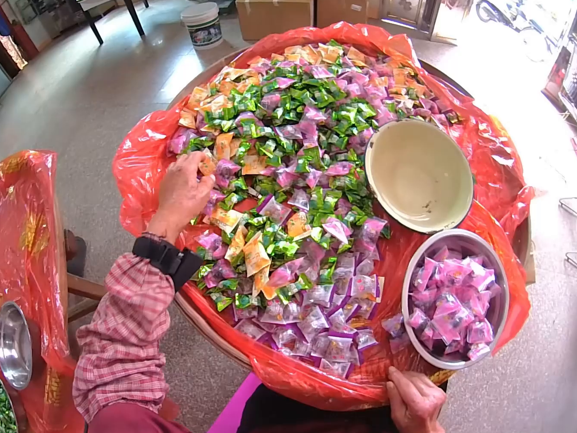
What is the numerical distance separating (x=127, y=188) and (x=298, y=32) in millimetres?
629

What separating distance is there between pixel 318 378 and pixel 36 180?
849mm

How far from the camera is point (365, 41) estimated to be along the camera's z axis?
2.012 feet

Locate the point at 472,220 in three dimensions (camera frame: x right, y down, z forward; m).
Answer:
(0.365, 0.008, 0.430)

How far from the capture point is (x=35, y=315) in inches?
14.63

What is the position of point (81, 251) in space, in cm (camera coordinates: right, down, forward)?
(-99.7, 17.2, 98.9)

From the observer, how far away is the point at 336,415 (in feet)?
1.14

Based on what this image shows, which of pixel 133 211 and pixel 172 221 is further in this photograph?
pixel 133 211

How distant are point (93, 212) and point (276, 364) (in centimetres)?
136.2

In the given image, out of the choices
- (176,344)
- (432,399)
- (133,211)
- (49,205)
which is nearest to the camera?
(432,399)

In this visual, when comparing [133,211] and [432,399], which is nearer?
[432,399]

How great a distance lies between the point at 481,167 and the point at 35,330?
1.10 metres

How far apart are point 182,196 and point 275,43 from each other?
1.739 feet

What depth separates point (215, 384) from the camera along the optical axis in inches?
33.35

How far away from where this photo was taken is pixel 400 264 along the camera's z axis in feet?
1.34

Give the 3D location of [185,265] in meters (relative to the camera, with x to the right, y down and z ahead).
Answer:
(-0.136, 0.066, 0.329)

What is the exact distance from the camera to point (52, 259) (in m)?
0.39

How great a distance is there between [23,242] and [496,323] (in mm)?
1085

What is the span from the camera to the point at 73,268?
0.94 metres

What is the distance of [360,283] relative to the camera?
1.235 ft

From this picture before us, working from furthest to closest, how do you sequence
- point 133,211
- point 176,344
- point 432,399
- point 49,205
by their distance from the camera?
point 176,344 → point 49,205 → point 133,211 → point 432,399

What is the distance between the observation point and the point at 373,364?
35.4 cm

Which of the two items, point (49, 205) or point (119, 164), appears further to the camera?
point (49, 205)
